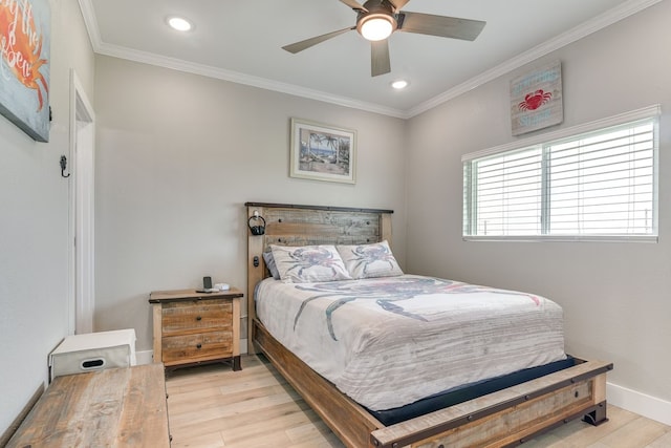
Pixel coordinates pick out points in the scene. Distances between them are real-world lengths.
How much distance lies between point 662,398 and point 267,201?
10.9 feet

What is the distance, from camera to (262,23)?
2.56 meters

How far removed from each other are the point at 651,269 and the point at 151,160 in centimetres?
385

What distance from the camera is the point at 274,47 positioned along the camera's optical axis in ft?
9.46

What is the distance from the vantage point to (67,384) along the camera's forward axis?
1482 millimetres

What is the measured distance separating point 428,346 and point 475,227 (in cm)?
221

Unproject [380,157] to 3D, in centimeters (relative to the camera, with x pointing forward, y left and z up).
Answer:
(420, -55, 82)

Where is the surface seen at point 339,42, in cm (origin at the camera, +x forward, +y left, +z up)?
(280, -3, 149)

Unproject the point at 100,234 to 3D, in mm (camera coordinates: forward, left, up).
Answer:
(2811, 1945, -87)

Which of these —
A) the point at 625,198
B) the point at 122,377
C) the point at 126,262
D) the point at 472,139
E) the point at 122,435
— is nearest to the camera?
the point at 122,435

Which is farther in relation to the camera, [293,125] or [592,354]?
[293,125]

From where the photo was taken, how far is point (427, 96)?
151 inches

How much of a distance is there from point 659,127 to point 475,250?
1.65 meters

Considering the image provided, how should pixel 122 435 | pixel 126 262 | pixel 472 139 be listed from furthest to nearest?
pixel 472 139 → pixel 126 262 → pixel 122 435

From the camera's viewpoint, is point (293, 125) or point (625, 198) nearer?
point (625, 198)

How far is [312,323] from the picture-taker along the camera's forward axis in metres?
2.04

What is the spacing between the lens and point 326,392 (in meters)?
1.83

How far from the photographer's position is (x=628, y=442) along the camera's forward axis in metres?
1.90

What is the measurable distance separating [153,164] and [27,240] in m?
1.84

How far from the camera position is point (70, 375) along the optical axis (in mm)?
1595

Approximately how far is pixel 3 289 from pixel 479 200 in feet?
11.5

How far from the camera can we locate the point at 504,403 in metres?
1.62

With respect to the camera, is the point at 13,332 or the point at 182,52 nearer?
the point at 13,332
